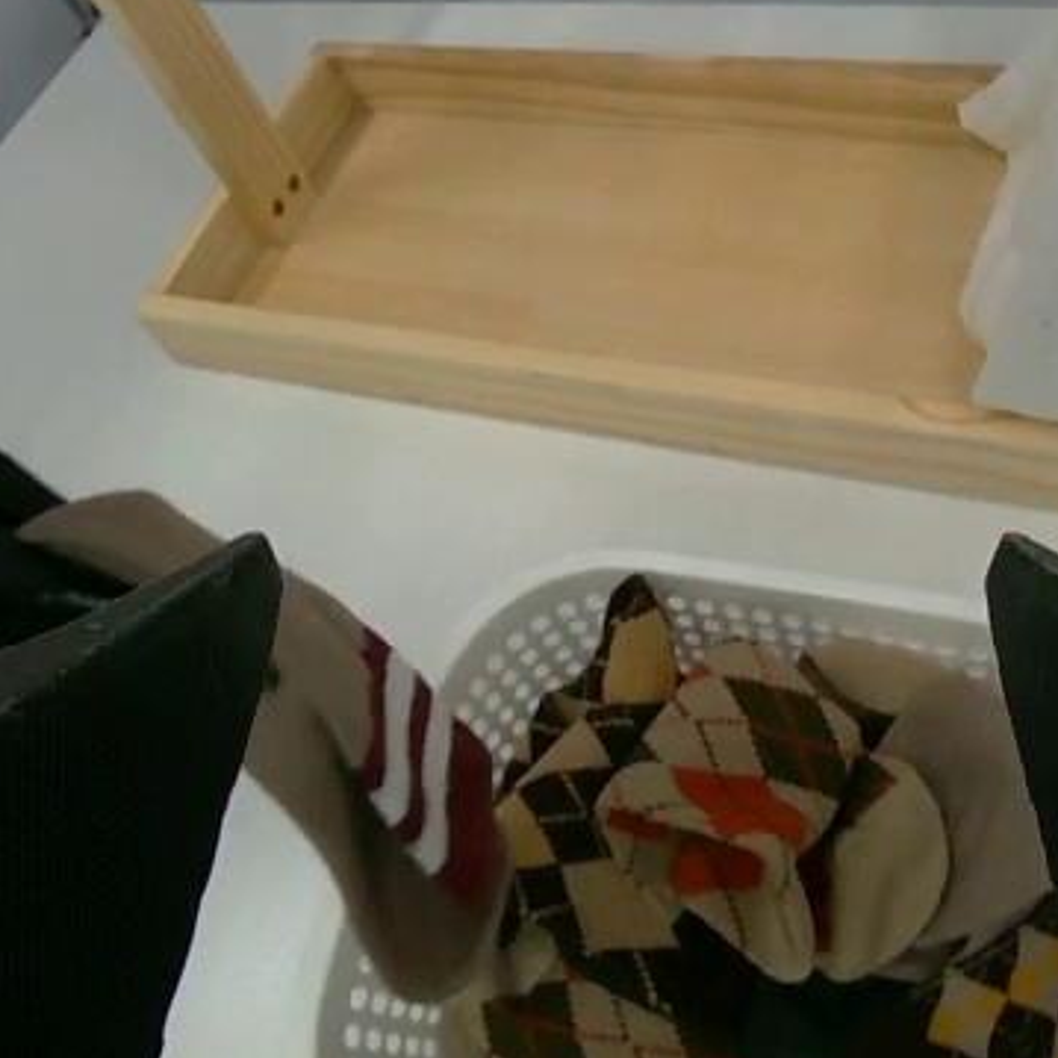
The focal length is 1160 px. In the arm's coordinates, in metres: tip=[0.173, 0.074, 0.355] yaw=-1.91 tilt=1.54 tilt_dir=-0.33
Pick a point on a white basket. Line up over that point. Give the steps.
White basket: at (529, 643)
Where the gripper would land: (839, 993)
Error right in the picture ≈ -0.111 m
Error up in the picture ≈ 0.132 m
Picture right, in the arm's axes = (cos(yaw), sin(yaw)) = (cos(-1.91), sin(-1.91)) = (-0.333, -0.943)
Picture up, in the arm's axes = (-sin(yaw), cos(yaw)) = (0.943, -0.333)
Move = error right × picture right + error up × picture up = -0.111 × (-0.333, -0.943) + 0.132 × (0.943, -0.333) = (0.161, 0.061) m
Target = tip + move = (0.173, 0.074) + (0.161, 0.061) = (0.334, 0.135) m
Distance to move = √(0.161² + 0.061²) = 0.172 m
Lined up before the move (within 0.02 m)? 0.172 ≥ 0.02, so no
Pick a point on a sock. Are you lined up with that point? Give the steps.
Sock: at (372, 767)
Where the gripper would land: (839, 993)
Error right in the picture ≈ -0.098 m
Error up in the picture ≈ 0.027 m
Picture right, in the arm's axes = (cos(yaw), sin(yaw)) = (cos(-1.91), sin(-1.91)) = (-0.333, -0.943)
Picture up, in the arm's axes = (-sin(yaw), cos(yaw)) = (0.943, -0.333)
Move = error right × picture right + error up × picture up = -0.098 × (-0.333, -0.943) + 0.027 × (0.943, -0.333) = (0.058, 0.083) m
Target = tip + move = (0.173, 0.074) + (0.058, 0.083) = (0.231, 0.157) m
Distance to move = √(0.058² + 0.083²) = 0.101 m
Lined up (within 0.02 m)? 0.101 ≥ 0.02, so no
